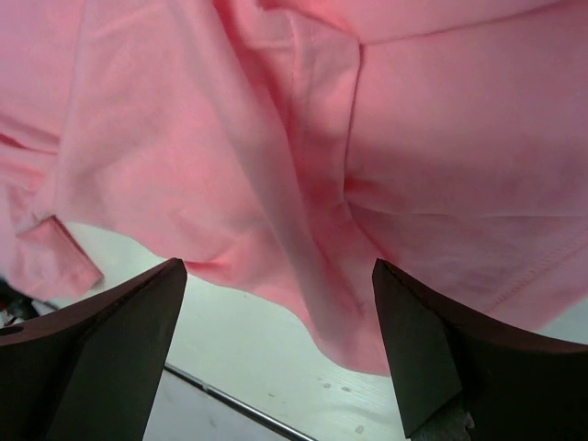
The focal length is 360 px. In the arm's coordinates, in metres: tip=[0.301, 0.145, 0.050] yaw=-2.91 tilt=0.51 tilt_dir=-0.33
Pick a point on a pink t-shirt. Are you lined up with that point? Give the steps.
Pink t-shirt: at (278, 144)
Going straight down, the gripper lands at: (297, 241)
Offset right in the picture ≈ -0.009 m
Offset up in the picture ≈ 0.044 m
Picture right, in the arm's axes = (cos(yaw), sin(yaw)) = (cos(-2.91), sin(-2.91)) = (-0.973, -0.230)
Picture up, in the arm's axes = (-sin(yaw), cos(yaw)) = (0.230, -0.973)
Move = offset right × picture right + offset up × picture up = -0.009 × (-0.973, -0.230) + 0.044 × (0.230, -0.973) = (0.019, -0.041) m
Goal = tip + move = (0.301, 0.145) + (0.019, -0.041) = (0.320, 0.104) m
Length of the move = √(0.019² + (-0.041)²) = 0.045 m
Lined up (within 0.02 m)? 0.045 ≥ 0.02, so no
